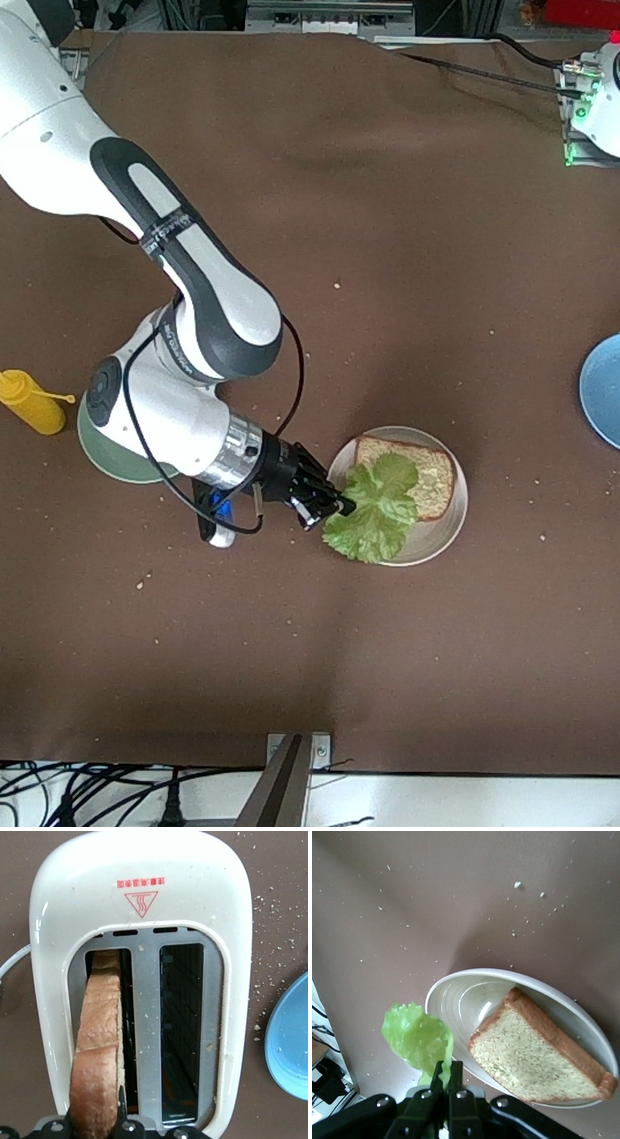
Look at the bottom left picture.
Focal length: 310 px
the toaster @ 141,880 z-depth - 15.4 cm
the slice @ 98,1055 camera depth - 13.2 cm
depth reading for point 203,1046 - 20.1 cm
